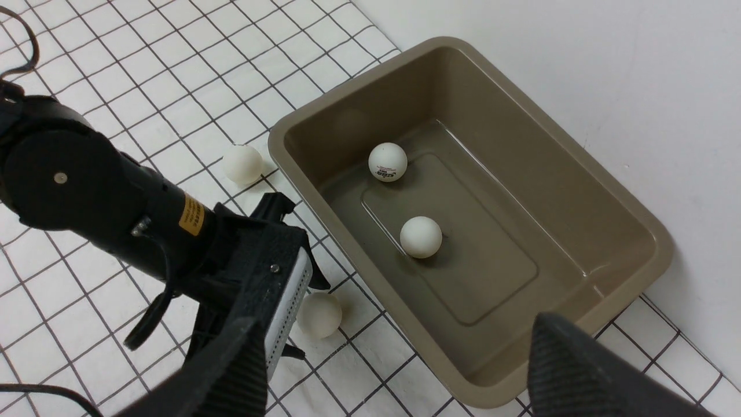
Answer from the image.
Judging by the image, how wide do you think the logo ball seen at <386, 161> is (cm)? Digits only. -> 4.0
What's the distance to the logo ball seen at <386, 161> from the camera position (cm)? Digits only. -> 53.0
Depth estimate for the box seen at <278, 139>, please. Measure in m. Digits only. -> 0.471
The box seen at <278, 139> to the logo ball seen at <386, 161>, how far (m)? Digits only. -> 0.115
